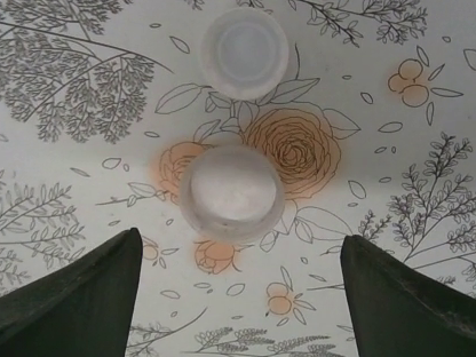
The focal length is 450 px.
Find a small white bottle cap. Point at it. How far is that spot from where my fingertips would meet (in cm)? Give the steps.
Where the fingertips would meet: pixel (240, 241), depth ≈ 14.9 cm
Small white bottle cap: pixel (245, 48), depth ≈ 15.7 cm
Forward = object depth - fingertip depth = 15.7 - 14.9 = 0.8 cm
Right of the fingertips ≈ 0.2 cm
Down from the fingertips ≈ -6.6 cm
Straight-line distance = √(forward² + right² + down²) = √(0.8² + 0.2² + (-6.6)²) = 6.7 cm
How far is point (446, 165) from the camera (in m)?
0.174
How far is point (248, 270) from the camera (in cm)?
20.1
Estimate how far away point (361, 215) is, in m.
0.186
